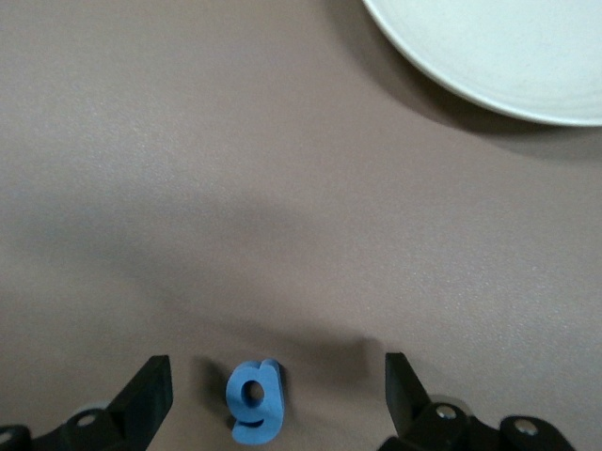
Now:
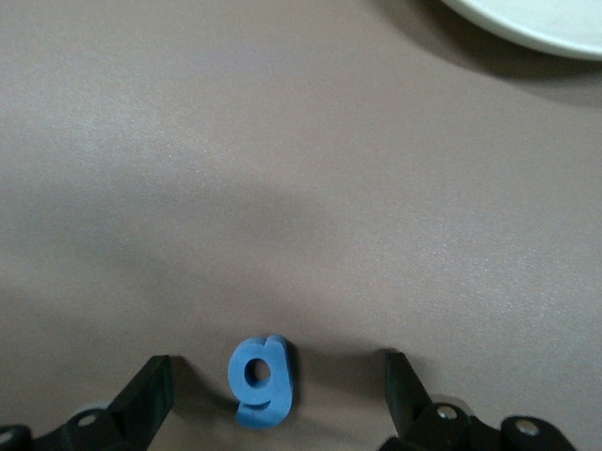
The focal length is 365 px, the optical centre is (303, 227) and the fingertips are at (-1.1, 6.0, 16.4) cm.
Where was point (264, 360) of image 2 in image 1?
[258, 382]
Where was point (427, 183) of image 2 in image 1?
[414, 209]
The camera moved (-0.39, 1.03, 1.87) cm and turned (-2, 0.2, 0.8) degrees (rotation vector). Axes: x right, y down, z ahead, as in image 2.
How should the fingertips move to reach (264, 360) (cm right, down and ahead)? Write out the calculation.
In image 1: (258, 382)
Lens distortion: small
Without the rotation = (258, 382) rotated by (2, -0.2, -0.8) degrees = (259, 368)
Parallax in y = 368 − 360 = 8 px, too small to triangulate
Depth ≈ 14.0 cm
Right of the camera = (x − centre x) × depth / focal length = (264 − 303) × 14.0 / 365 = -1.5 cm
Down from the camera = (y − centre y) × depth / focal length = (360 − 227) × 14.0 / 365 = 5.1 cm
From the fingertips = (right, down, depth) − fingertips = (-1.5, 5.1, 14.0) − (-1.1, 6.0, 16.4) = (-0.4, -0.9, -2.4) cm
If I closed now, would that point be between the fingertips? maybe
